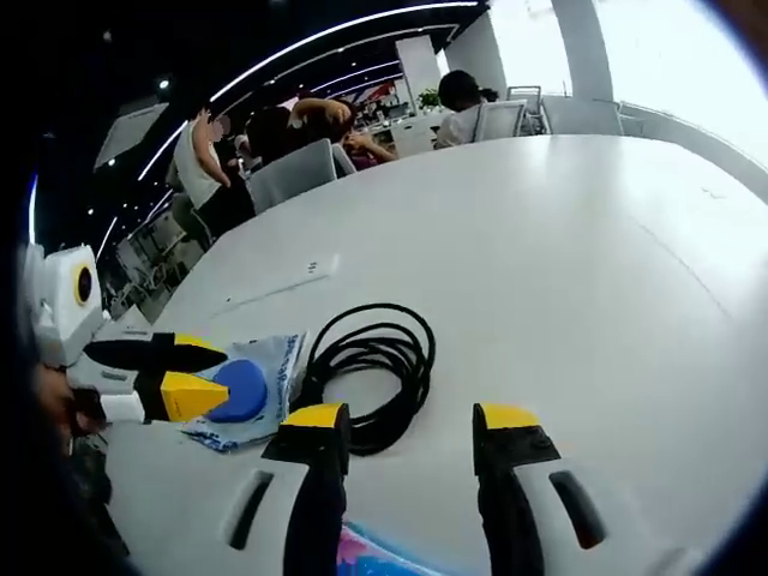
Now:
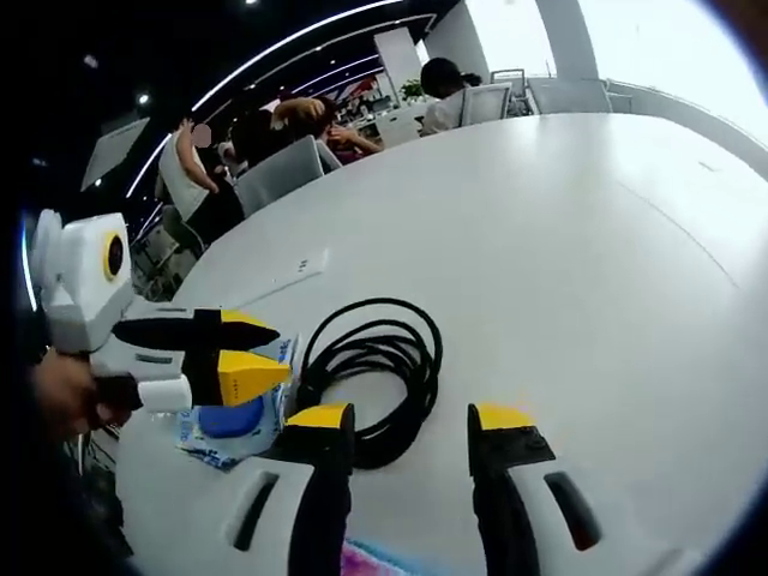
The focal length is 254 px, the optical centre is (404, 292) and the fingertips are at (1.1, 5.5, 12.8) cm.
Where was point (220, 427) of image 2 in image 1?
[222, 412]
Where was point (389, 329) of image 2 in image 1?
[389, 331]
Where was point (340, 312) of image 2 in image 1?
[346, 313]
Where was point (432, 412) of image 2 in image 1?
[425, 406]
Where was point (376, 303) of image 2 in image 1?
[379, 307]
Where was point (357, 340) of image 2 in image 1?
[359, 339]
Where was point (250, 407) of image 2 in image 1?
[254, 393]
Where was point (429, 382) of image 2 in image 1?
[421, 378]
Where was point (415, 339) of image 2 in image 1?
[413, 341]
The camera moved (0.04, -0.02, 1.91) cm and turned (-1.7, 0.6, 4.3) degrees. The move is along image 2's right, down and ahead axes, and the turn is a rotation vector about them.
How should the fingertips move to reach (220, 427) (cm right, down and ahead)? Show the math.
In image 1: (222, 412)
Lens distortion: too large to triangulate
Depth by eye ≈ 18.0 cm
Right of the camera ≈ -18.7 cm
Down from the camera ≈ 13.7 cm
Offset = (right, down, depth) - fingertips = (-18.7, 13.7, 18.0) - (1.1, 5.5, 12.8) = (-19.8, 8.2, 5.2) cm
Is that point where the fingertips would close? no
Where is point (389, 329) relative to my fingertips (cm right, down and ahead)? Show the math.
In image 1: (389, 331)
Lens distortion: small
Corrected for the turn = (389, 331) rotated by (1.7, -0.6, -4.3) degrees = (389, 324)
Disparity in y = 324 - 329 = -5 px, too small to triangulate
Depth by eye ≈ 22.1 cm
Right of the camera = (x - centre x) × depth / focal length = (389 - 404) × 22.1 / 254 = -1.3 cm
Down from the camera = (y - centre y) × depth / focal length = (329 - 292) × 22.1 / 254 = 3.2 cm
Offset = (right, down, depth) - fingertips = (-1.3, 3.2, 22.1) - (1.1, 5.5, 12.8) = (-2.4, -2.3, 9.3) cm
Is that point where the fingertips would close? no
